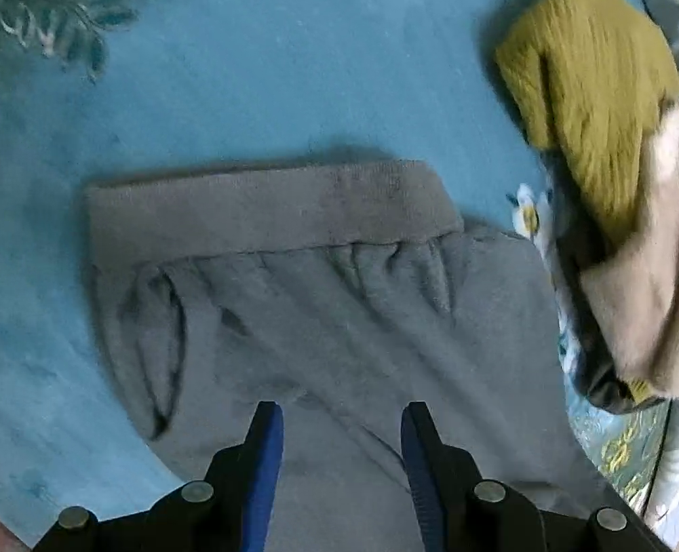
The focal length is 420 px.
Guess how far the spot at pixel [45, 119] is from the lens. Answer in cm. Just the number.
16.1

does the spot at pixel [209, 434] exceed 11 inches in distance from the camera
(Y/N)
N

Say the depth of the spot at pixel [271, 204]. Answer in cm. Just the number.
19.6

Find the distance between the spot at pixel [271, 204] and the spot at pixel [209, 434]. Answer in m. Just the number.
0.122

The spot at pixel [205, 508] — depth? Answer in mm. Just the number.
70

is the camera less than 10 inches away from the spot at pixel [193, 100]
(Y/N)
Y

